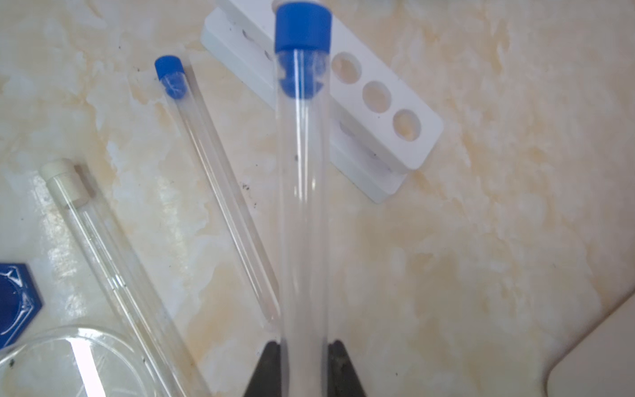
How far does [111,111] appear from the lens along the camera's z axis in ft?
0.55

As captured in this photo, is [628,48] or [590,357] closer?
[590,357]

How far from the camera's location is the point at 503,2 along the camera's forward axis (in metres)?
0.27

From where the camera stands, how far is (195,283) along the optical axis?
17.0 cm

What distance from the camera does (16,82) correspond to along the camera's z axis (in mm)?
157

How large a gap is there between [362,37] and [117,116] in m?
0.17

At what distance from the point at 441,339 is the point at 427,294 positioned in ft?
0.09

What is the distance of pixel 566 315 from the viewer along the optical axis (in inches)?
9.38

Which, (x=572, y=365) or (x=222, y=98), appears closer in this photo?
(x=222, y=98)

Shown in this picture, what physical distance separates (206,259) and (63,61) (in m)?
0.14

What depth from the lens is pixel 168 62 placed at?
0.17 metres

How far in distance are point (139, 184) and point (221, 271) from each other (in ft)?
0.22

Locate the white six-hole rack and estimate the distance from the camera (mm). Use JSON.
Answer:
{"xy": [377, 104], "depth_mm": 166}

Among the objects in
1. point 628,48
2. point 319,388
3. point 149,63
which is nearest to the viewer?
point 319,388

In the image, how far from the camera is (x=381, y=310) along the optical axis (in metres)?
0.20

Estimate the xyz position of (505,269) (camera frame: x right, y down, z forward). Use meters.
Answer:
(0.136, 0.048, 0.228)

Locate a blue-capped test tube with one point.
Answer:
[301,196]

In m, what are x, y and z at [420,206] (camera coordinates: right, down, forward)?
(0.072, 0.005, 0.217)

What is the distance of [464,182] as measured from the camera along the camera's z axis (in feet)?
0.75
